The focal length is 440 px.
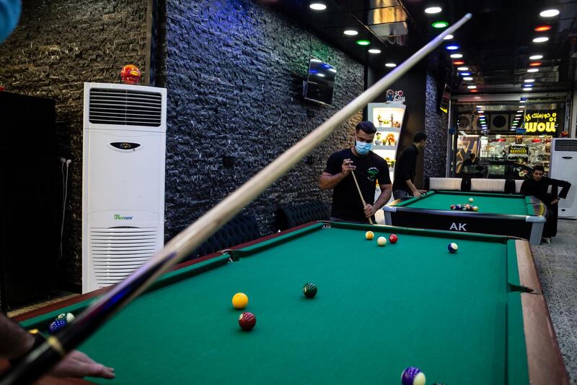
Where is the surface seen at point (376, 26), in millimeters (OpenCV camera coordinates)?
(1185, -2244, 6008)

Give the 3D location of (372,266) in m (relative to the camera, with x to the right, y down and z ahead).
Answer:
(0.41, 0.36, 2.16)

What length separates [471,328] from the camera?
1390 mm

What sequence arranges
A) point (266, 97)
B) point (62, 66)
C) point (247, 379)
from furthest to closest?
point (266, 97) > point (62, 66) > point (247, 379)

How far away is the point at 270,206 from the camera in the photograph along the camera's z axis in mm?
5605

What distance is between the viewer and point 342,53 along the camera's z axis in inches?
291

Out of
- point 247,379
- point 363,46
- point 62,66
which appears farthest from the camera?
point 363,46

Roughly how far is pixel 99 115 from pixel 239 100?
181cm

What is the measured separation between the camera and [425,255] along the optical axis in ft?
7.98

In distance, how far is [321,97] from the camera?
20.9 ft

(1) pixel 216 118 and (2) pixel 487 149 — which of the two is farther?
(2) pixel 487 149

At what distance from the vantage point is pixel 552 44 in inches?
284

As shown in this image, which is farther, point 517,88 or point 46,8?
point 517,88

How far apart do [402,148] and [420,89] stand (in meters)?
1.27

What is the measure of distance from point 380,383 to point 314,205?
5.43 meters

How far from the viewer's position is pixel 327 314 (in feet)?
4.88

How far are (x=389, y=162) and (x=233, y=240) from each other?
506 cm

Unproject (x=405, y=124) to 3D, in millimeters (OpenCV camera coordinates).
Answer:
(2463, -1425, 9336)

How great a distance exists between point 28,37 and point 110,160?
7.38 feet

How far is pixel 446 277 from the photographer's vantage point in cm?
199

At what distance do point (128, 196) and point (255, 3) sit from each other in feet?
9.44

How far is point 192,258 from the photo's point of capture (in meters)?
2.65

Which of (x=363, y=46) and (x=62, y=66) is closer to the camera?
(x=62, y=66)
